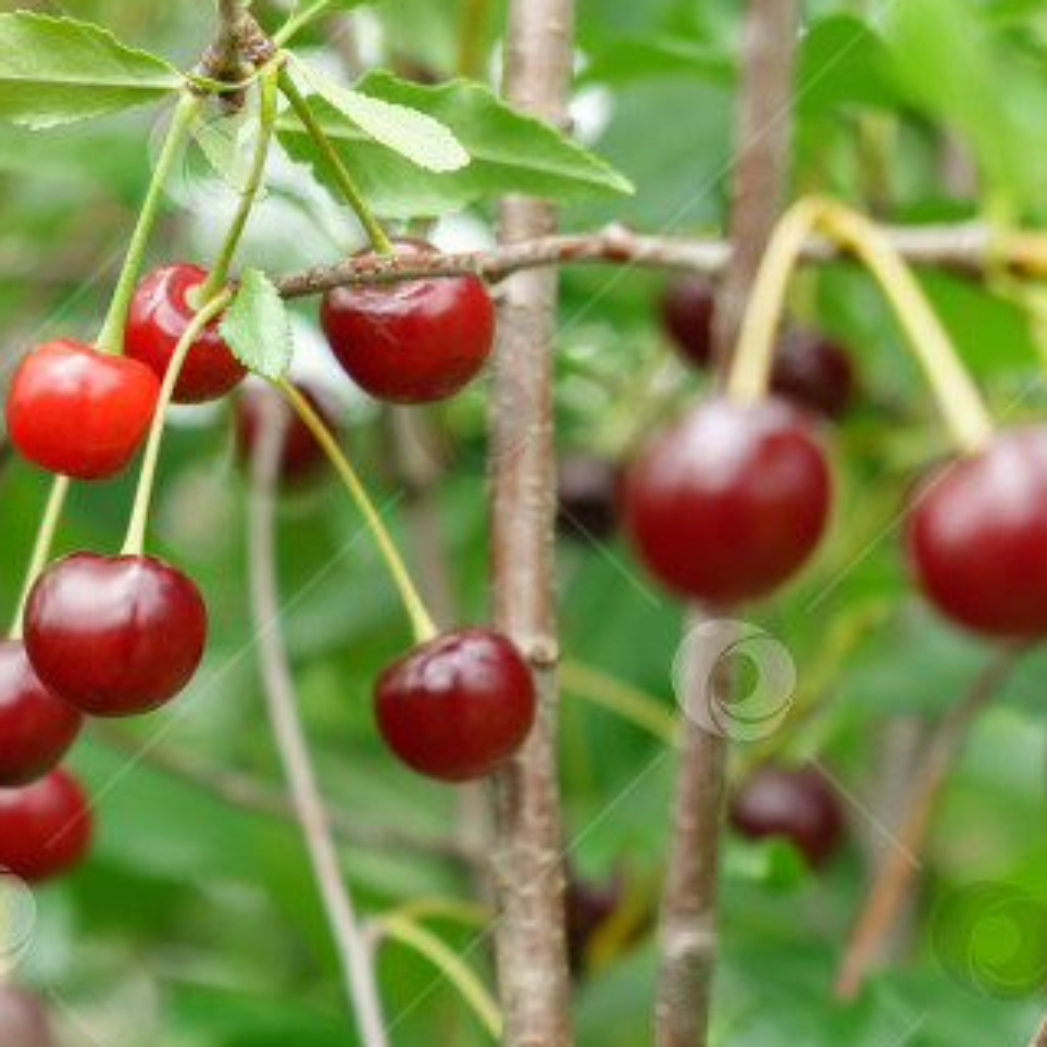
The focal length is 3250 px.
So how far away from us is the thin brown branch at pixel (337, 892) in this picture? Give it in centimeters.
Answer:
It's about 38.6 centimeters away.
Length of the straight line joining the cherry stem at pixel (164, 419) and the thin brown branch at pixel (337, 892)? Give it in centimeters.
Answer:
Around 9.1 centimeters.
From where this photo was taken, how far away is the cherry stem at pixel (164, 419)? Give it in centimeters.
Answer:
Its depth is about 31.2 centimeters.
